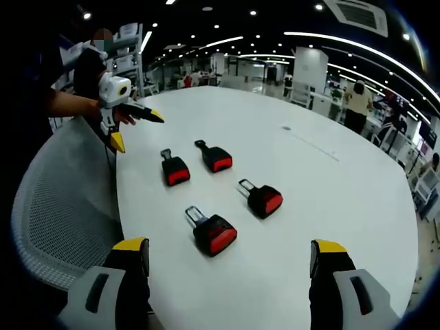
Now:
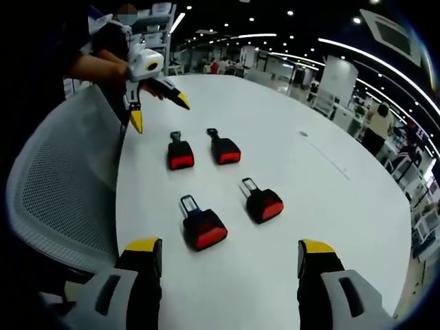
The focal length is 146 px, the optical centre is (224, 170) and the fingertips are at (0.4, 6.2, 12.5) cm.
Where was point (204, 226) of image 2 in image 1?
[213, 231]
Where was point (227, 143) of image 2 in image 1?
[217, 151]
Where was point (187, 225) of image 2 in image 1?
[197, 234]
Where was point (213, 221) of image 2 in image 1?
[221, 224]
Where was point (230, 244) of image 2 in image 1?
[241, 243]
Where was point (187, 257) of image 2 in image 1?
[203, 263]
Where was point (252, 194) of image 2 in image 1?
[251, 193]
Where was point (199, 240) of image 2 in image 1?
[212, 245]
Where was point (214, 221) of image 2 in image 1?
[222, 225]
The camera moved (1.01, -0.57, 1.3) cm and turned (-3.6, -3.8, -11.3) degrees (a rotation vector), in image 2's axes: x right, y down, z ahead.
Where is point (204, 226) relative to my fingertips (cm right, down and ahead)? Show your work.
In image 1: (213, 231)
Lens distortion: small
Without the rotation = (213, 231) rotated by (3.6, 3.8, 11.3) degrees = (212, 218)
Disparity in x = 212 − 204 = 8 px, too small to triangulate
Estimated depth ≈ 18.1 cm
Right of the camera ≈ -2.7 cm
Down from the camera ≈ 7.4 cm
Offset = (right, down, depth) − fingertips = (-2.7, 7.4, 18.1) − (0.4, 6.2, 12.5) = (-3.1, 1.2, 5.6) cm
Between the fingers? no
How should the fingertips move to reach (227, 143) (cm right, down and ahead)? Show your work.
In image 1: (217, 151)
Lens distortion: small
Without the rotation = (217, 151) rotated by (3.6, 3.8, 11.3) degrees = (231, 142)
Disparity in x = 231 − 227 = 4 px, too small to triangulate
Estimated depth ≈ 32.7 cm
Right of the camera = (x − centre x) × depth ÷ focal length = (227 − 224) × 32.7 ÷ 146 = 0.7 cm
Down from the camera = (y − centre y) × depth ÷ focal length = (143 − 170) × 32.7 ÷ 146 = -6.0 cm
Offset = (right, down, depth) − fingertips = (0.7, -6.0, 32.7) − (0.4, 6.2, 12.5) = (0.3, -12.2, 20.2) cm
Between the fingers? no
